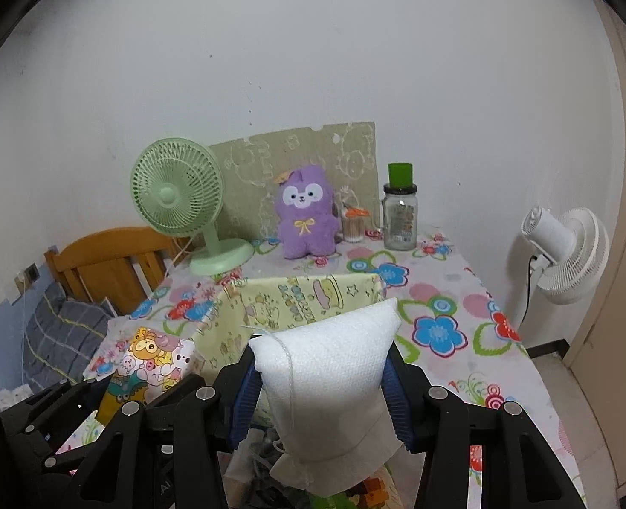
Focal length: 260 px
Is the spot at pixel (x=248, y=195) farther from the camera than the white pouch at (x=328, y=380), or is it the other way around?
spot at pixel (x=248, y=195)
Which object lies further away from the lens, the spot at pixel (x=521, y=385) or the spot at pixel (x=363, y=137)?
spot at pixel (x=363, y=137)
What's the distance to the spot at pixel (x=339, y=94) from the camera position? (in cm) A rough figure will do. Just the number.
55
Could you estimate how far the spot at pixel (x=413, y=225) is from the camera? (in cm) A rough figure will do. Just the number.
52
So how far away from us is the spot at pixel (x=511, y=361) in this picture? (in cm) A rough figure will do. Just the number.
25
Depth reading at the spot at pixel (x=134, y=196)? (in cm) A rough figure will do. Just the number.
46
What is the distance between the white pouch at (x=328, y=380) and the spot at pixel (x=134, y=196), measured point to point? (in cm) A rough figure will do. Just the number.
57
